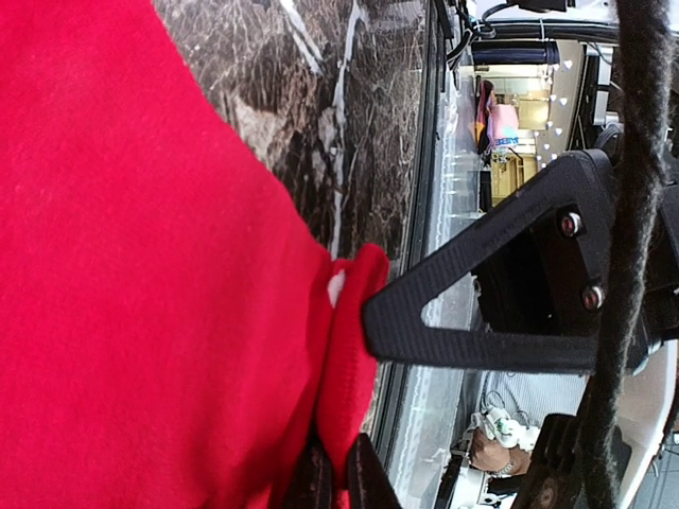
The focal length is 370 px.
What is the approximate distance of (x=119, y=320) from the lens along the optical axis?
0.040 metres

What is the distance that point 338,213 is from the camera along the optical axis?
0.116 m

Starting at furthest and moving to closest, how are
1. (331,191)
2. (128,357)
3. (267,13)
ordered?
(331,191) → (267,13) → (128,357)

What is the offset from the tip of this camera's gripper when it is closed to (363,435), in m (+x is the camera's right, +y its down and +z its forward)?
(0.006, -0.007, -0.006)

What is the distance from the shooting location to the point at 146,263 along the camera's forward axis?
1.72 inches

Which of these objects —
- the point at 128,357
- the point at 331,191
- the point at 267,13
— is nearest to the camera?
the point at 128,357

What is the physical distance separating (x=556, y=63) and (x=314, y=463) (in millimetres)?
797

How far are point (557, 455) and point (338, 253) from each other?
0.108 metres

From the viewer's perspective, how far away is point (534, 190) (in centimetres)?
8.8

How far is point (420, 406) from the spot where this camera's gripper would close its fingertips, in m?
0.182

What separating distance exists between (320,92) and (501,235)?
0.065m

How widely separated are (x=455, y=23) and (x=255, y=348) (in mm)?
426

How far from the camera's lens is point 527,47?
572 millimetres

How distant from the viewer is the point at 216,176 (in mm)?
54

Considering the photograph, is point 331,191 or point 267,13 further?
point 331,191

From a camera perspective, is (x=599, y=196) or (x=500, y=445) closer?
(x=599, y=196)

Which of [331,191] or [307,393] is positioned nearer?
[307,393]

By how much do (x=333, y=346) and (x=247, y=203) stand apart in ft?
0.150

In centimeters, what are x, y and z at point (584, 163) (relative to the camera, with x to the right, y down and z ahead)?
(7.2, -2.6, 8.4)

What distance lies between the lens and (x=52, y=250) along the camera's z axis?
3.6 cm

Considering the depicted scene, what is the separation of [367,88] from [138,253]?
119 mm

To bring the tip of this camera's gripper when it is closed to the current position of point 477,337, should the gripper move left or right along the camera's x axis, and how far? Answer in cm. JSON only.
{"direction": "right", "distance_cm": 3.5}

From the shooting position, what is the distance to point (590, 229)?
8.4cm

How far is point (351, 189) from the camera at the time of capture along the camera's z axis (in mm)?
124

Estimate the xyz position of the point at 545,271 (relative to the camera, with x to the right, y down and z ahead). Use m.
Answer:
(0.067, 0.005, 0.100)

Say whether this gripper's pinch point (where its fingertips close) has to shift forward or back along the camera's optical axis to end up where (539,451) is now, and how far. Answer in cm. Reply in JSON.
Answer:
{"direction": "forward", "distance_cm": 1.9}

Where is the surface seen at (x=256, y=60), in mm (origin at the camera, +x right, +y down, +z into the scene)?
(-17, -44, 73)
